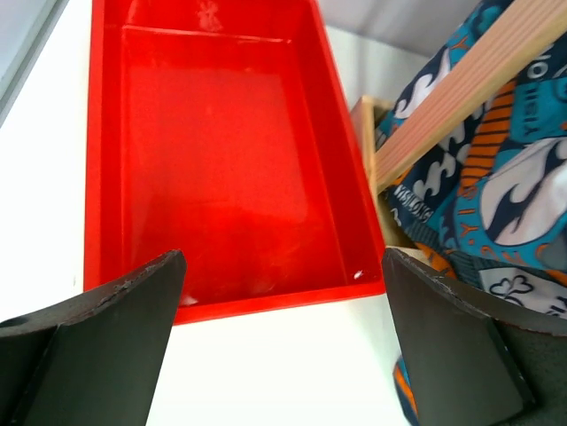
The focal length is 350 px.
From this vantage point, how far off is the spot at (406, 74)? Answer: 0.607 meters
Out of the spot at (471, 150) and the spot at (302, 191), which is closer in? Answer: the spot at (471, 150)
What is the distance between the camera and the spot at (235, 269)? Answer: 0.393 meters
